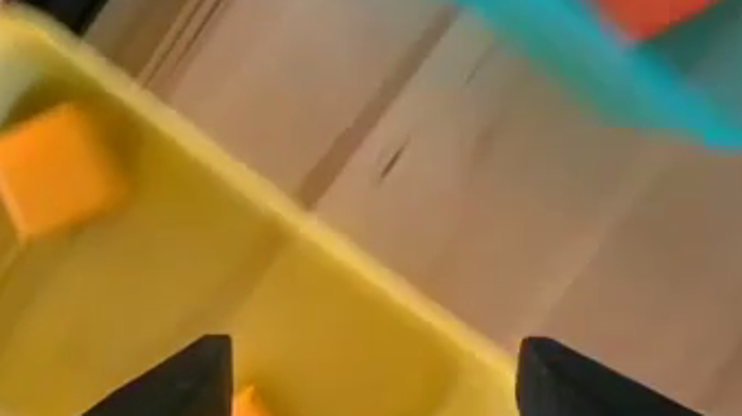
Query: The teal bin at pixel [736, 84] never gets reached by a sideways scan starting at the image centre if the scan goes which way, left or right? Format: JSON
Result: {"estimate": "left"}
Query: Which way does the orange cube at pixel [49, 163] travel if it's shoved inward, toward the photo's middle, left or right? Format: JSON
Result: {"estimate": "right"}
